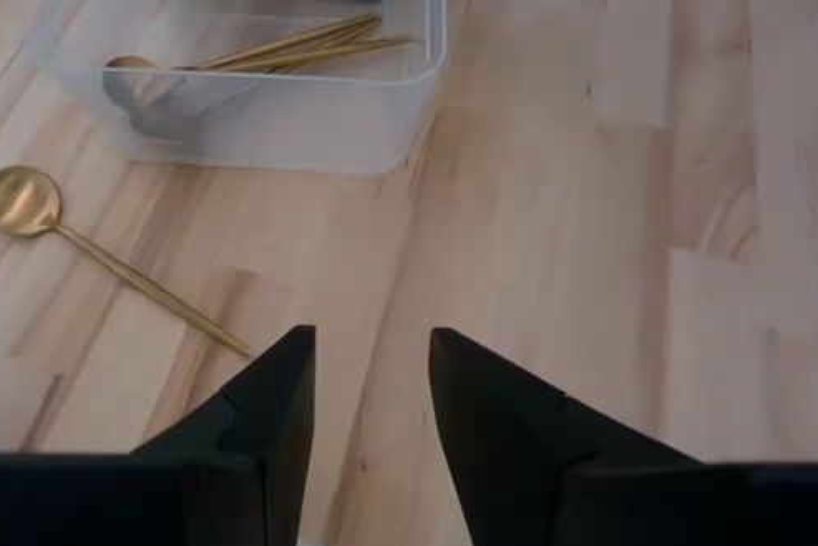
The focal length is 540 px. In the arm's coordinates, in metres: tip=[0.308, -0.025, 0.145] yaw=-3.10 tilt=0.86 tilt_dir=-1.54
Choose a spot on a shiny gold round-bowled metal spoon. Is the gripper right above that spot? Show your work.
Shiny gold round-bowled metal spoon: at (100, 251)
Going straight down, the gripper lands at: (354, 470)
Error right in the picture ≈ -0.134 m
Error up in the picture ≈ 0.109 m
Picture right, in the arm's axes = (cos(yaw), sin(yaw)) = (cos(-3.10), sin(-3.10)) = (-0.999, -0.042)
Picture up, in the arm's axes = (-sin(yaw), cos(yaw)) = (0.042, -0.999)
Move = error right × picture right + error up × picture up = -0.134 × (-0.999, -0.042) + 0.109 × (0.042, -0.999) = (0.138, -0.103) m
Target = tip + move = (0.308, -0.025) + (0.138, -0.103) = (0.446, -0.128) m
Length of the move = √(0.138² + (-0.103)²) = 0.172 m
Lined up (within 0.02 m)? 0.172 ≥ 0.02, so no
